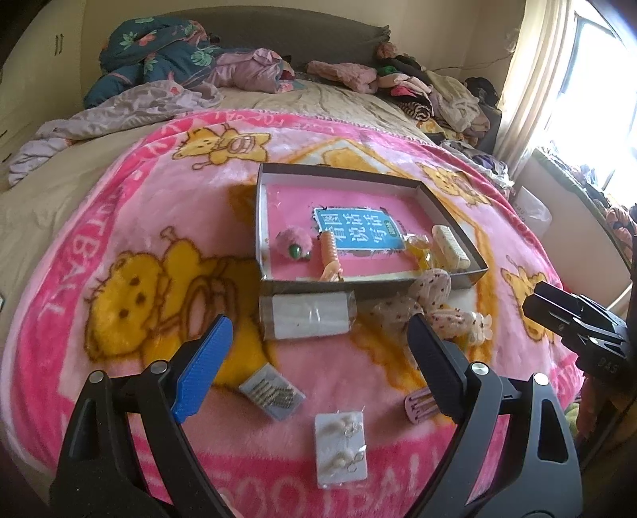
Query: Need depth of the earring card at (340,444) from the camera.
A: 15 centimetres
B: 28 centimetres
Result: A: 15 centimetres
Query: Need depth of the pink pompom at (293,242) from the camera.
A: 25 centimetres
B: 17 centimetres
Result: A: 25 centimetres
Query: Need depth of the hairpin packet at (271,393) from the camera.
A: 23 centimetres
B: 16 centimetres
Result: B: 16 centimetres
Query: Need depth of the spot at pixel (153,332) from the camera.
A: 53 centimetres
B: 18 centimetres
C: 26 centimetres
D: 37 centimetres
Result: B: 18 centimetres
